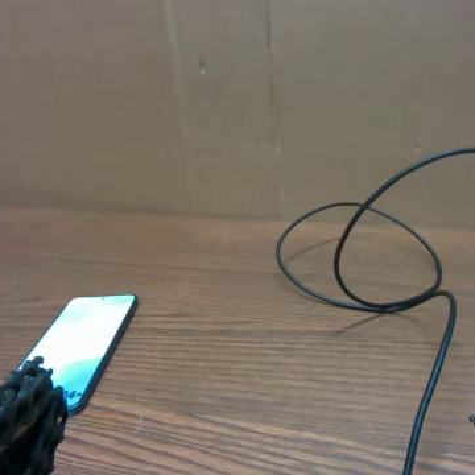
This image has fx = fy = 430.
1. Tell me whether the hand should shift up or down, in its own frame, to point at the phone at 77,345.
down
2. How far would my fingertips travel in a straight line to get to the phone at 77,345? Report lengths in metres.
0.357
